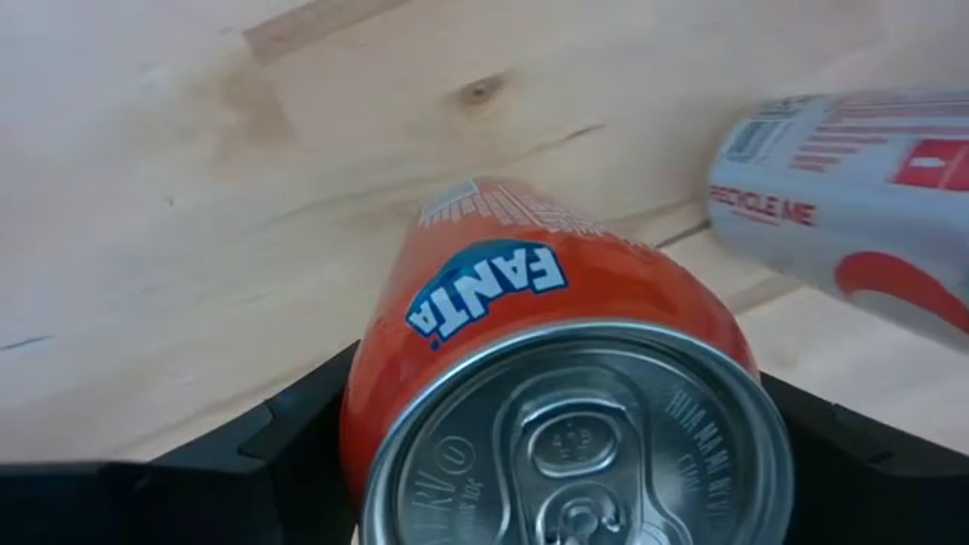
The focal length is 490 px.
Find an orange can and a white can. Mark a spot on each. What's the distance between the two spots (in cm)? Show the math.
Orange can: pixel (560, 417), depth ≈ 6.0 cm
White can: pixel (839, 194), depth ≈ 13.0 cm
Difference in the image plane ≈ 9.3 cm
Depth difference = 13.0 − 6.0 = 7.0 cm
Distance = √(difference in the image plane² + depth difference²) = √(9.3² + 7.0²) = 11.6 cm
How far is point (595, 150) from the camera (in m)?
0.190
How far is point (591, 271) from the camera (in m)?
0.063
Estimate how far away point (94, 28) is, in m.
0.161
